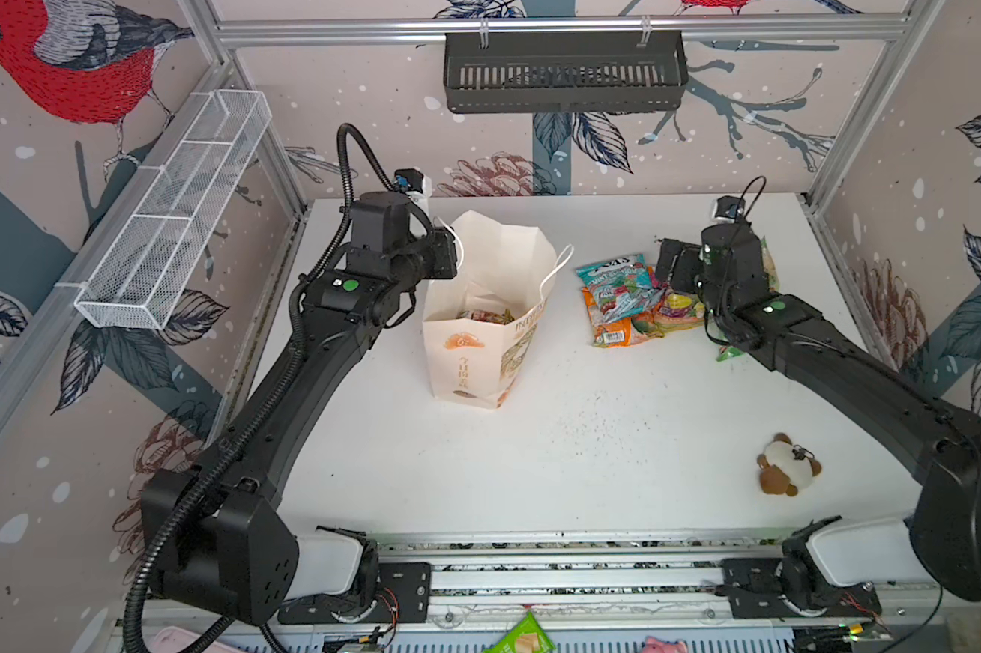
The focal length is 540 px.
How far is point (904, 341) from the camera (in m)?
0.99
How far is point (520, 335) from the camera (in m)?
0.77
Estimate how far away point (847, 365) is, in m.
0.53
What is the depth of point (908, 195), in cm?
94.2
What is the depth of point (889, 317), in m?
1.03
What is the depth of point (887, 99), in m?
1.03
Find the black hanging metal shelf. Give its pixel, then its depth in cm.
(493, 71), 95.8 cm
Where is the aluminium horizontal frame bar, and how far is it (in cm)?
(619, 23), 94.4 cm
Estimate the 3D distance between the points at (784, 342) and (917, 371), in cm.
56.8
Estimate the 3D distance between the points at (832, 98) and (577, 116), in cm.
49.9
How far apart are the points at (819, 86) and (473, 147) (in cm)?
69.8
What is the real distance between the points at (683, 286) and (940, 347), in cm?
47.8
